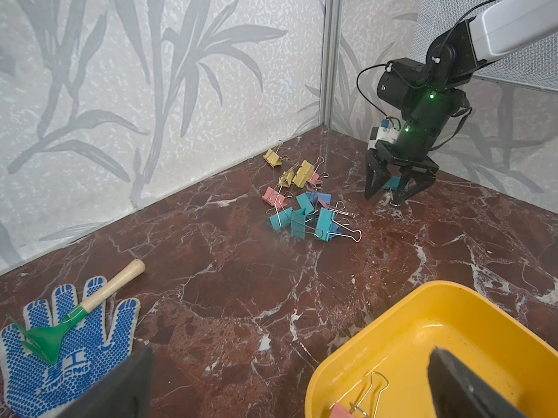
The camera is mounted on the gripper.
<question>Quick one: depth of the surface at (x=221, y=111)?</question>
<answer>It's about 66.0 cm away.</answer>
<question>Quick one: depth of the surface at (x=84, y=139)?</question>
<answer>It's about 49.3 cm away.</answer>
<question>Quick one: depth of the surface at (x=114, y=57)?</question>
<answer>It's about 47.8 cm away.</answer>
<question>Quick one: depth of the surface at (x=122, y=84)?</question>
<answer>It's about 50.1 cm away.</answer>
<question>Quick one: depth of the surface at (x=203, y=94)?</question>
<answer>It's about 61.4 cm away.</answer>
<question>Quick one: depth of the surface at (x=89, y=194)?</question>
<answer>It's about 53.2 cm away.</answer>
